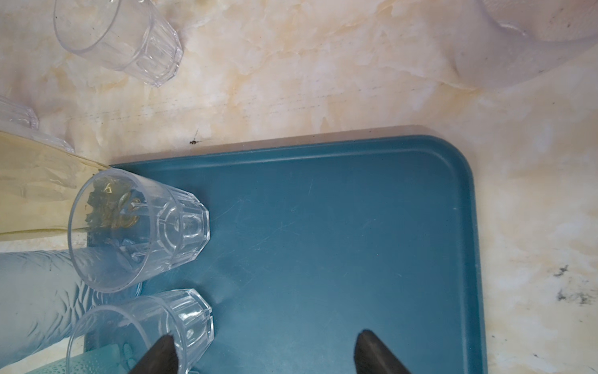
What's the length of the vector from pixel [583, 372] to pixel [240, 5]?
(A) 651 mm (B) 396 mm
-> B
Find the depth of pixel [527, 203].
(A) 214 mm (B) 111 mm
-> A
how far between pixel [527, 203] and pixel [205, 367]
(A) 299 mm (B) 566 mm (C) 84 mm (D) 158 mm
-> A
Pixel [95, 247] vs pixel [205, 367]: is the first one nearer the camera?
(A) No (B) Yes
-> B
